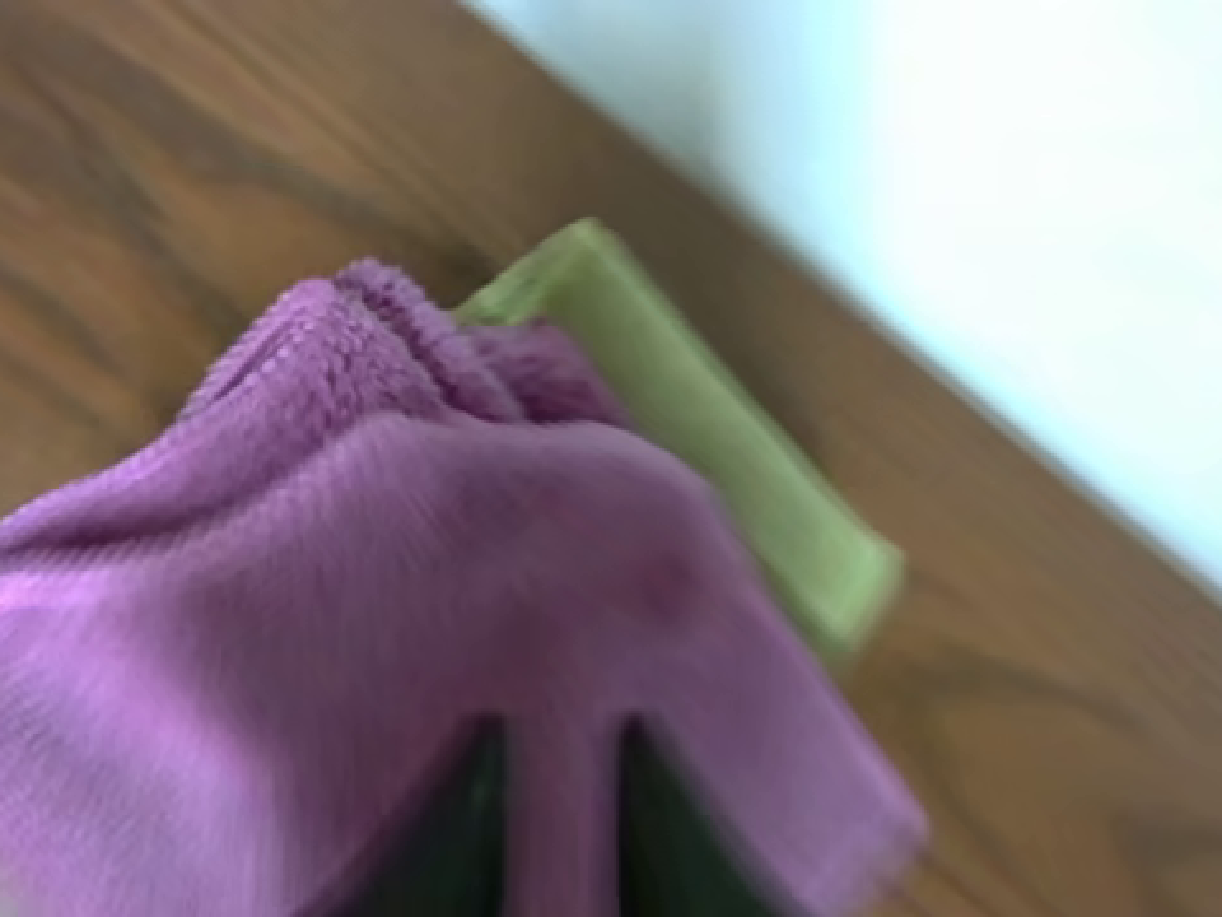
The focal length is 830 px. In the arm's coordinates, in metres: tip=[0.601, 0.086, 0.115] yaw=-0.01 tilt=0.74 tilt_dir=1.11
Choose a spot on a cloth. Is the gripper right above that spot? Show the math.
Cloth: pixel (833, 571)
Spot straight below the gripper: (369, 684)
Error right in the picture ~ 0.098 m
Error up in the picture ~ 0.027 m
Picture right, in the arm's axes = (cos(yaw), sin(yaw)) = (cos(-0.01), sin(-0.01)) = (1.000, -0.010)
Picture up, in the arm's axes = (-sin(yaw), cos(yaw)) = (0.010, 1.000)
Move = error right * picture right + error up * picture up = 0.098 * (1.000, -0.010) + 0.027 * (0.010, 1.000) = (0.098, 0.026) m
New position = tip + move = (0.601, 0.086) + (0.098, 0.026) = (0.699, 0.112) m
Length of the move = sqrt(0.098**2 + 0.026**2) = 0.101 m
Lined up (within 0.02 m)? 0.101 >= 0.02, so no
